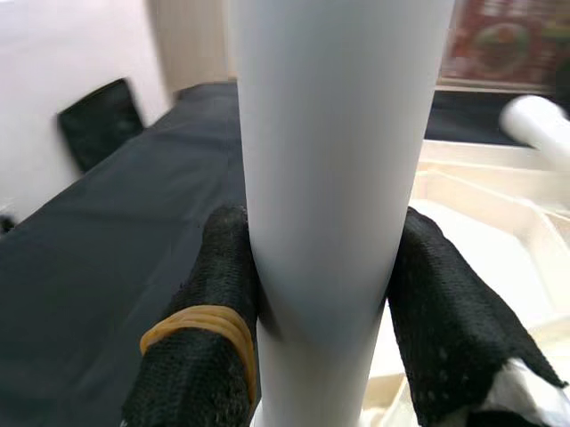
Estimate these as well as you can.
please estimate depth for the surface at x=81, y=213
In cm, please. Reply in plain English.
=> The distance from the camera to the surface at x=81, y=213 is 36.4 cm.
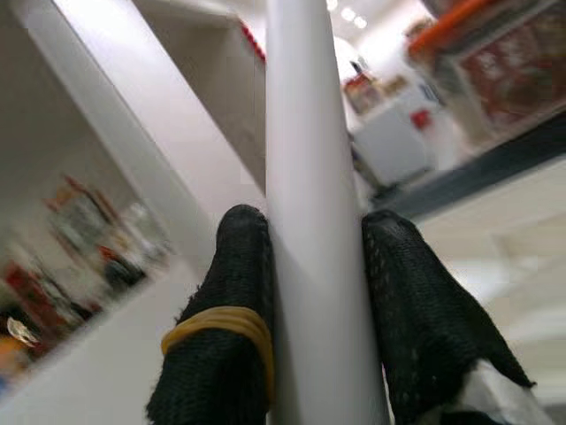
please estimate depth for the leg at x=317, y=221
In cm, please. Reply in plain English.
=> The distance from the camera to the leg at x=317, y=221 is 8.2 cm.
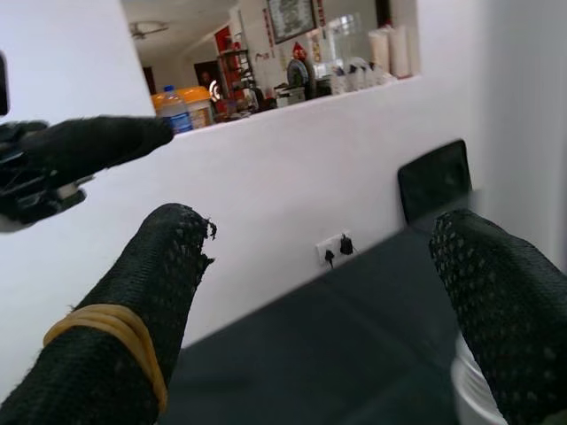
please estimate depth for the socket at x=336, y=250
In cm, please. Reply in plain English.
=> The distance from the camera to the socket at x=336, y=250 is 100.6 cm.
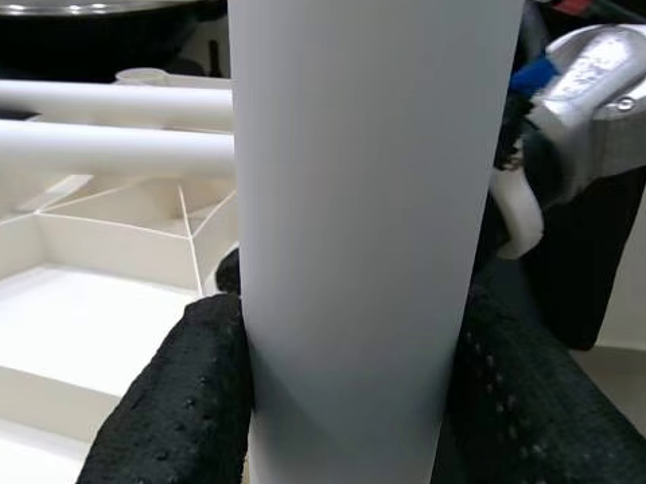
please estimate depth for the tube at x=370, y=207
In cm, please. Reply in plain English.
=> The distance from the camera to the tube at x=370, y=207 is 6.7 cm.
